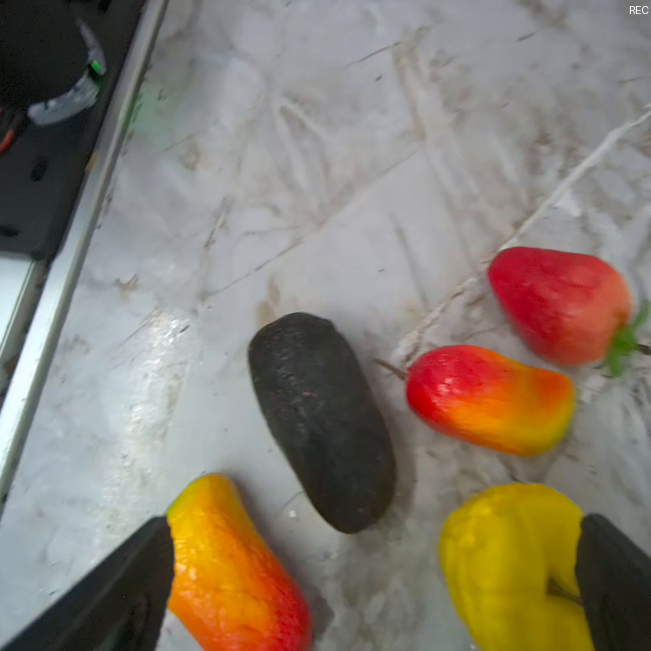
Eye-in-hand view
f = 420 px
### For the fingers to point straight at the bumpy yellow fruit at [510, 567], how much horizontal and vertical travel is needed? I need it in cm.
right 5.1 / down 6.6

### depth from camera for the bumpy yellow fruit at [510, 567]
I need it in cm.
15.4

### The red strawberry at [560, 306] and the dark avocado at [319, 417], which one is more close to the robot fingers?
dark avocado

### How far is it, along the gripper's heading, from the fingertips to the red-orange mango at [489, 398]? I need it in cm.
8.8

